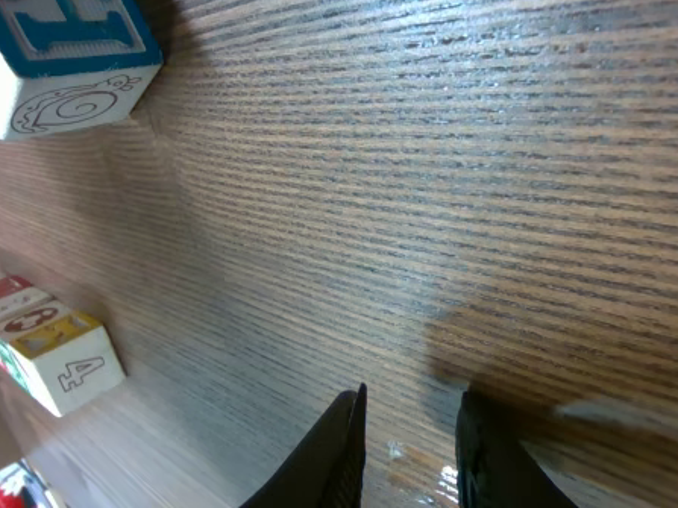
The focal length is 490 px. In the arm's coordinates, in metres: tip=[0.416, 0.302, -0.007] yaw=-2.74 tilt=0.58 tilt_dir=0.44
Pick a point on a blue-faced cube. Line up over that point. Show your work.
Blue-faced cube: pixel (49, 46)
Spot straight below the gripper: (434, 390)
Gap right in the picture ~ -0.076 m
Gap up in the picture ~ 0.065 m
Picture right, in the arm's axes = (cos(yaw), sin(yaw)) = (cos(-2.74), sin(-2.74)) = (-0.920, -0.391)
Picture up, in the arm's axes = (-sin(yaw), cos(yaw)) = (0.391, -0.920)
Move = gap right * picture right + gap up * picture up = -0.076 * (-0.920, -0.391) + 0.065 * (0.391, -0.920) = (0.095, -0.030) m
New position = tip + move = (0.416, 0.302) + (0.095, -0.030) = (0.511, 0.272) m
Length of the move = sqrt(0.095**2 + (-0.030)**2) = 0.100 m
Lined up already (within 0.02 m)? 0.100 >= 0.02, so no
